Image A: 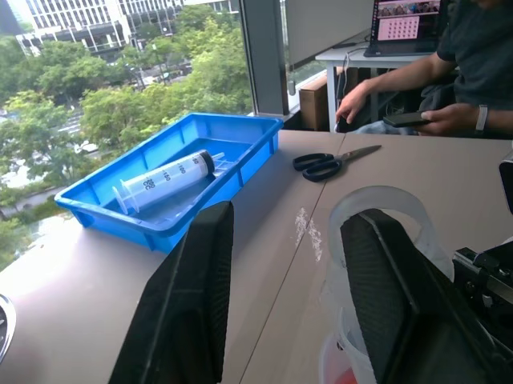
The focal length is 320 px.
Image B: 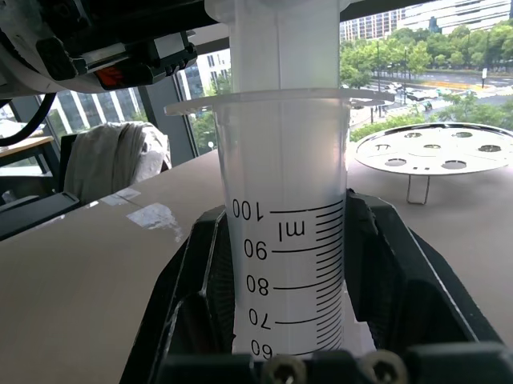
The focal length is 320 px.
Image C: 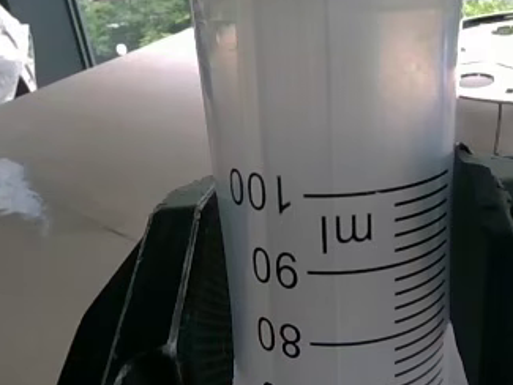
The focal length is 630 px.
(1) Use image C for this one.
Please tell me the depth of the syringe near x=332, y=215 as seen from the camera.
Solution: Approximately 3.0 inches.
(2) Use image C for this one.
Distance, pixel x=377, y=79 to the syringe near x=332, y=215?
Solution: 0.7 inches
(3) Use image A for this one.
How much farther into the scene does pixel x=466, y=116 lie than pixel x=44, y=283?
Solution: That's about 12.3 inches.
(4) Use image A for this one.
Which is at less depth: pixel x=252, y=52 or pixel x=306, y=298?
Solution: Pixel x=306, y=298 is closer.
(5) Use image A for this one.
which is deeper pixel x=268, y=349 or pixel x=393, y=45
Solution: Pixel x=393, y=45 is deeper.
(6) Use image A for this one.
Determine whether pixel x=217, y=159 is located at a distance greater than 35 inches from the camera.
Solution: no
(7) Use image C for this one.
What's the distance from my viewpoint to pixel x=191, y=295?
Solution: It's about 2.8 inches away.
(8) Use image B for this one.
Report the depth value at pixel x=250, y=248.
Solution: Maybe 3.2 inches.
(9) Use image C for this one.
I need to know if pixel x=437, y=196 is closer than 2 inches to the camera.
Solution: no
